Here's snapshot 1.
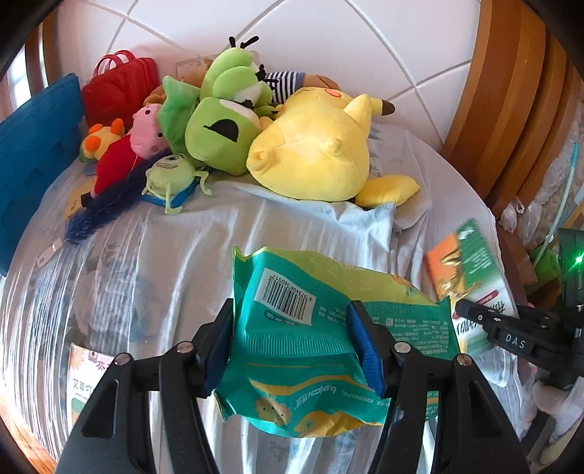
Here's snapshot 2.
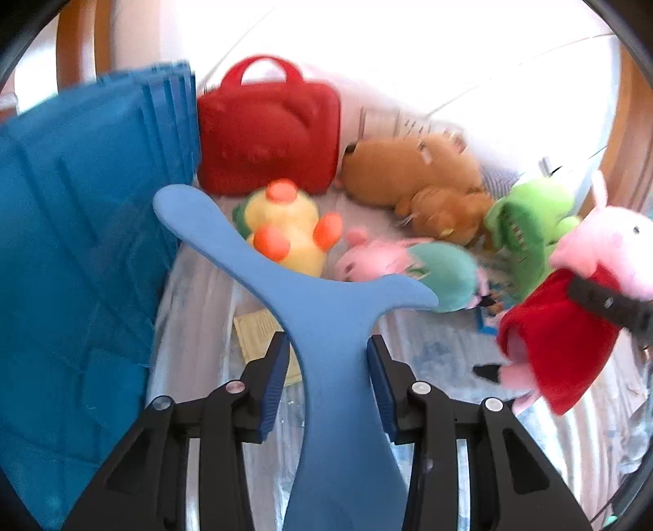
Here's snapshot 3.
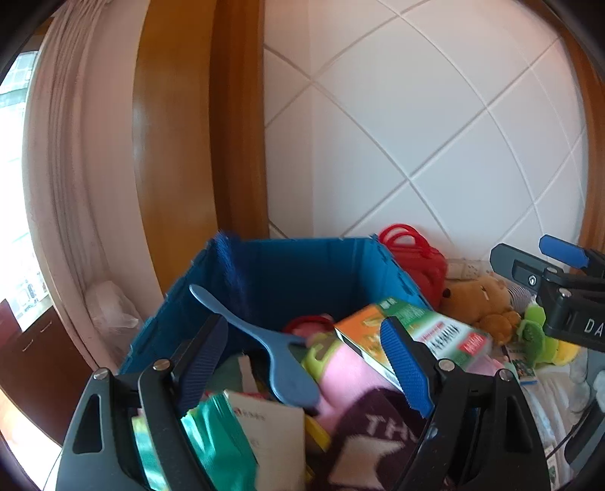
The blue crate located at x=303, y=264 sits 0.566 metres from the camera.
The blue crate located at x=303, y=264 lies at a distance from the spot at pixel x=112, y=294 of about 0.934 metres.
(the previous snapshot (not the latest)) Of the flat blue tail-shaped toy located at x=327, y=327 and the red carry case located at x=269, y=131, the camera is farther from the red carry case.
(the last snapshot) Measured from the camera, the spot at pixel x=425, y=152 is 0.579 metres away.
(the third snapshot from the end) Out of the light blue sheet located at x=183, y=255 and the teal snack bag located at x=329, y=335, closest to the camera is the teal snack bag.
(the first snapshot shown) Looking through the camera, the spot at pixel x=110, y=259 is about 0.239 metres away.
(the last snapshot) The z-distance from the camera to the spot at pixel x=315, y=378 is 0.233 metres.
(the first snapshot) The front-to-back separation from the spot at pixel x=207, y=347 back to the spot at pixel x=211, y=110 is 0.160 metres.
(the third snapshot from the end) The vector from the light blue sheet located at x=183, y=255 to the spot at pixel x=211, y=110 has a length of 0.187 metres.
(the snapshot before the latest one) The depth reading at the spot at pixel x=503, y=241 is 0.312 metres.
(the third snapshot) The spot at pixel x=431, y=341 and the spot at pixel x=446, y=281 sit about 0.678 metres from each other.
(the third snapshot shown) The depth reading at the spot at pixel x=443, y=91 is 0.481 metres.
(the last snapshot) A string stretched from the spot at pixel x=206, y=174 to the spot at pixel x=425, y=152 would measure 0.625 metres.
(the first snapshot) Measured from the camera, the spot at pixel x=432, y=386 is 0.061 metres away.
